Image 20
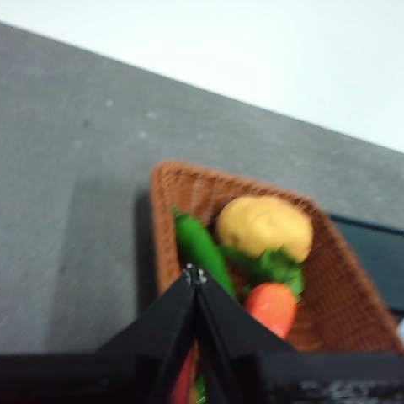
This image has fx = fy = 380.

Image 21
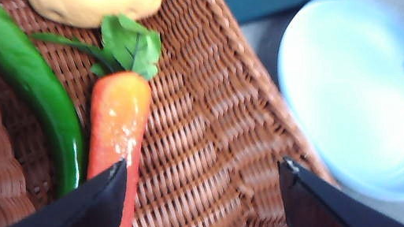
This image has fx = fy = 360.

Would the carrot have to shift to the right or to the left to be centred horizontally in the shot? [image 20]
Left.
